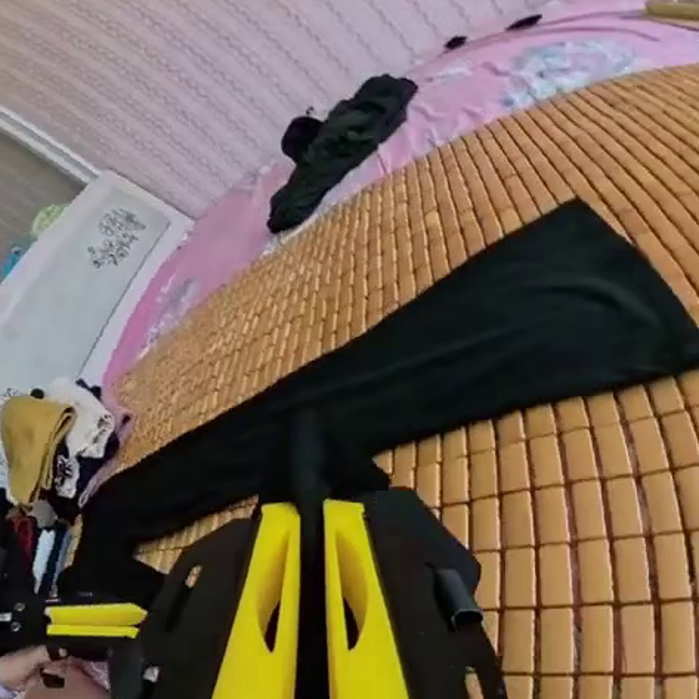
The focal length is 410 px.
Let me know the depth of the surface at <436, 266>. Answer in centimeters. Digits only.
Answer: 49.4
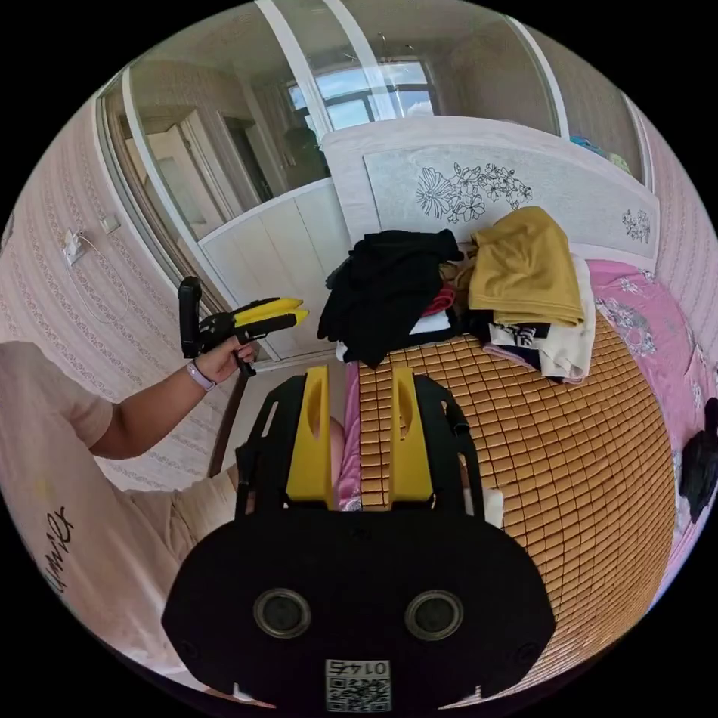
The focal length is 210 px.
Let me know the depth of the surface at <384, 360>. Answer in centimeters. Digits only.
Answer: 51.6
